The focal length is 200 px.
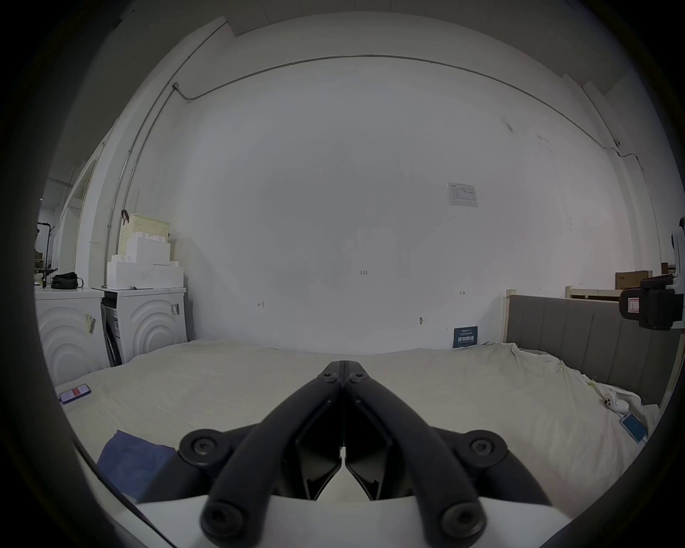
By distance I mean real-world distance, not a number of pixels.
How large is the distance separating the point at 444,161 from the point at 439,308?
0.98 m

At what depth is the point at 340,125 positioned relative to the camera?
1204 mm

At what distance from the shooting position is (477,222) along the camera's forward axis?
110.9 centimetres

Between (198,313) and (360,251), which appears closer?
(360,251)

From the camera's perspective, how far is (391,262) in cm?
115.1

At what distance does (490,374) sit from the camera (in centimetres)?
62.5

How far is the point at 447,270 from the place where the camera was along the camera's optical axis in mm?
1120

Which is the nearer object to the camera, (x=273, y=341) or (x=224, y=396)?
(x=224, y=396)

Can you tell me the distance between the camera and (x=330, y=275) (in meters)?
1.18

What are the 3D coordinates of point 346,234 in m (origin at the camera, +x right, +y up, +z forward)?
(0.022, 0.238, 1.179)

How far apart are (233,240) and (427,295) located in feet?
4.27

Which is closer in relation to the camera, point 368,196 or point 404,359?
point 404,359

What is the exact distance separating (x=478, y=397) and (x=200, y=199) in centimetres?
206.5

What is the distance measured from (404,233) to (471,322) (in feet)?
2.33

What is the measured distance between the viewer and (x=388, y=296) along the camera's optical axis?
3.756 ft

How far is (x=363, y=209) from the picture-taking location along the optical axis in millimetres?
1175

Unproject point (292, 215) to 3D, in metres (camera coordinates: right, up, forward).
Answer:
(-0.320, 0.372, 1.213)

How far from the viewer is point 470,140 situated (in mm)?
1118

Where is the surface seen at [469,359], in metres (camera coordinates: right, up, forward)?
(0.639, -0.427, 0.837)

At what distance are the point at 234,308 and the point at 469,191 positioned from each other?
1.76 meters

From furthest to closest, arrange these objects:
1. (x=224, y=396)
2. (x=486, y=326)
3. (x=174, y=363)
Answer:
(x=486, y=326), (x=174, y=363), (x=224, y=396)

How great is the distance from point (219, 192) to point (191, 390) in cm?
135.0

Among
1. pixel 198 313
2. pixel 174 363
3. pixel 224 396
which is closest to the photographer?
pixel 224 396
